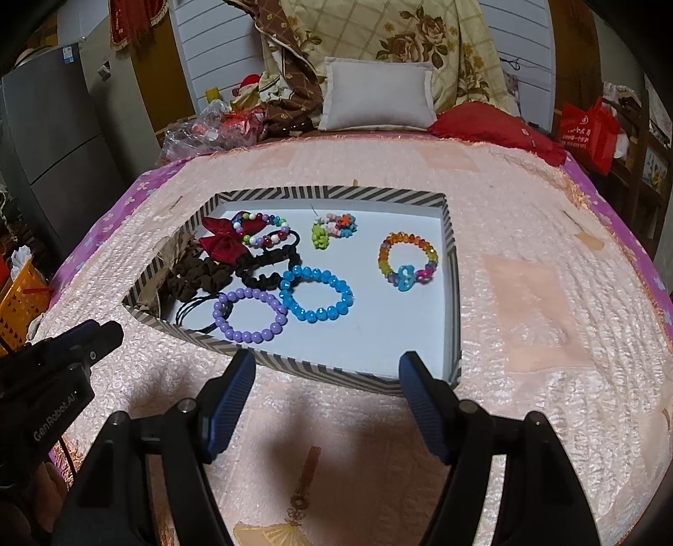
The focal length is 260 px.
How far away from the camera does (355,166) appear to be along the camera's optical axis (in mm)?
431

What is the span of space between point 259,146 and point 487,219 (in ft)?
2.009

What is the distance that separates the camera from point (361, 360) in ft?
0.619

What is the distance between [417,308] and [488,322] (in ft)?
0.218

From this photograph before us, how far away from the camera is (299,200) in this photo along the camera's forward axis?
0.332 m

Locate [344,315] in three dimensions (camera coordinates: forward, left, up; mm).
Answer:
(219, -17, -24)

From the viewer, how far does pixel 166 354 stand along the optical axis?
0.714ft

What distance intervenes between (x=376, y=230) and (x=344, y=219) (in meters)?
0.040

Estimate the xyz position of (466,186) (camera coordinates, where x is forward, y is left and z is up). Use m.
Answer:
(0.343, -0.226, 0.162)

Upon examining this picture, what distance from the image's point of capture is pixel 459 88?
25.68 inches

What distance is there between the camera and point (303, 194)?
1.058 ft

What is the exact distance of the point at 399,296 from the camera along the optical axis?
22.2cm

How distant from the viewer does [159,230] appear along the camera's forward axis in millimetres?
402

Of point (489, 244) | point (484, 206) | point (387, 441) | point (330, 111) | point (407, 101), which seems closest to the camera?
point (387, 441)

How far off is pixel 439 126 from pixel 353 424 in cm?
78.4

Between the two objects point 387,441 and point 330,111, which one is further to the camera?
point 330,111

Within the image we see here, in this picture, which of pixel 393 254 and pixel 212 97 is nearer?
pixel 393 254
